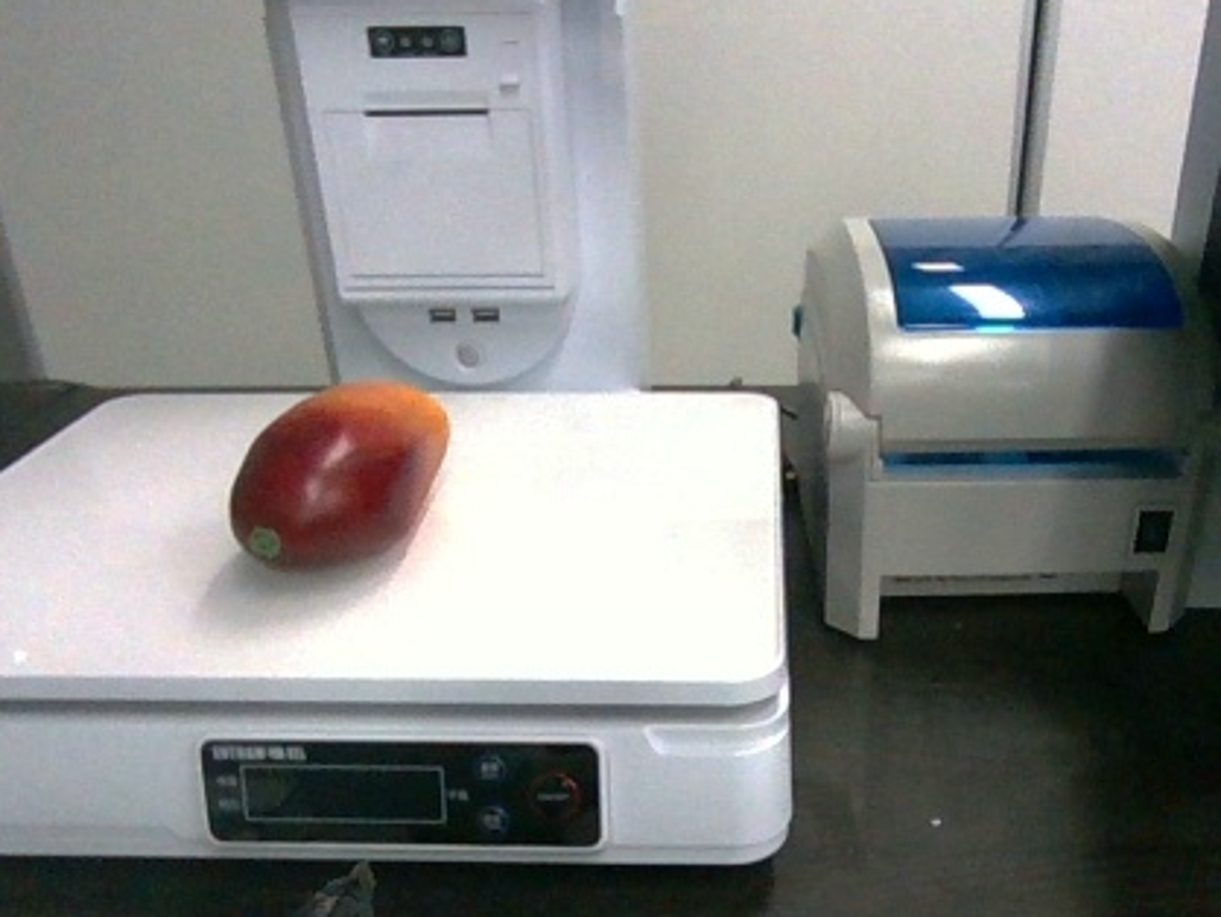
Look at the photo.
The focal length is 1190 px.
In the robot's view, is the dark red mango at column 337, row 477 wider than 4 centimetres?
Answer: yes
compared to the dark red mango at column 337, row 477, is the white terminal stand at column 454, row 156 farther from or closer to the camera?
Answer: farther
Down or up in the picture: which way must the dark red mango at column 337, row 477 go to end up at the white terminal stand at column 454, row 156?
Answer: up
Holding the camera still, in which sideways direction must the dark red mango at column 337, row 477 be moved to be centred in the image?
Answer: right
